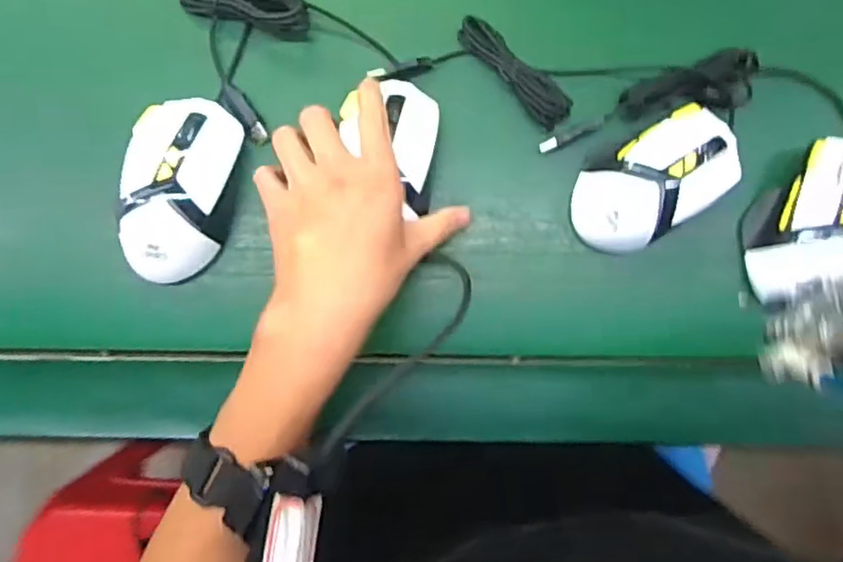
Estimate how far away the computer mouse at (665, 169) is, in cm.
41.0
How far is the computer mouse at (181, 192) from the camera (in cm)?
40.1
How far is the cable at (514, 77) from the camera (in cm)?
42.8
